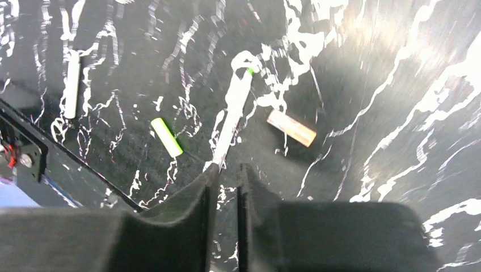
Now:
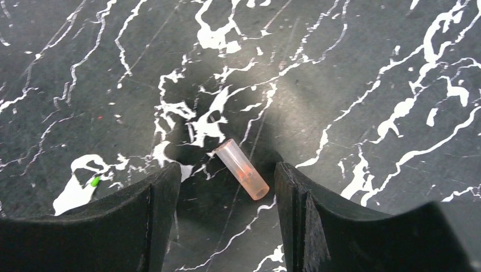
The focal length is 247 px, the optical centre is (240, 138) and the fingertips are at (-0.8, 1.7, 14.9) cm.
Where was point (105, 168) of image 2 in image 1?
[256, 61]
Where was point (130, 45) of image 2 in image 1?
out of view
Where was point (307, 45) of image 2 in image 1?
out of view
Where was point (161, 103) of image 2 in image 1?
out of view
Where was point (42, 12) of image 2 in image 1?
out of view
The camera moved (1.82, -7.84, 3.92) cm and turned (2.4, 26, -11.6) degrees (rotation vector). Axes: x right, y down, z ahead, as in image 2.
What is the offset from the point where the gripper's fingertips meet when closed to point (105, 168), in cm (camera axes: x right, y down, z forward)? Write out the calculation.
Match in image 1: (256, 61)
Lens distortion: small
Without the rotation = (256, 61) rotated by (-2.4, -26, 11.6) degrees = (156, 61)
Parallax in y = 61 - 168 = -107 px
Pixels from centre = 61 - 138 = -77 px
Depth = (focal length * move down - pixels from centre * move ahead) / parallax = (247 * (-7.84) - (-77) * 3.92) / (-107) = (-1936.48 - (-301.84)) / (-107) = -1634.64 / (-107) = 15.3 cm
Right of the camera = (x - centre x) * depth / focal length = (105 - 240) * 15.3 / 247 = -8.4 cm
Down from the camera = (y - centre y) * depth / focal length = (168 - 138) * 15.3 / 247 = 1.9 cm
Offset = (right, down, depth) - fingertips = (-8.4, 1.9, 15.3) - (-0.8, 1.7, 14.9) = (-7.6, 0.2, 0.4) cm
Between the fingers? no
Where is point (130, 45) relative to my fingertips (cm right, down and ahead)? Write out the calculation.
Match in image 1: out of view, so can't triangulate
Estimated depth ~ 13.9 cm
Right of the camera = (x - centre x) * depth / focal length = (130 - 240) * 13.9 / 247 = -6.2 cm
Down from the camera = (y - centre y) * depth / focal length = (45 - 138) * 13.9 / 247 = -5.2 cm
Offset = (right, down, depth) - fingertips = (-6.2, -5.2, 13.9) - (-0.8, 1.7, 14.9) = (-5.4, -6.9, -1.0) cm
Between the fingers? no
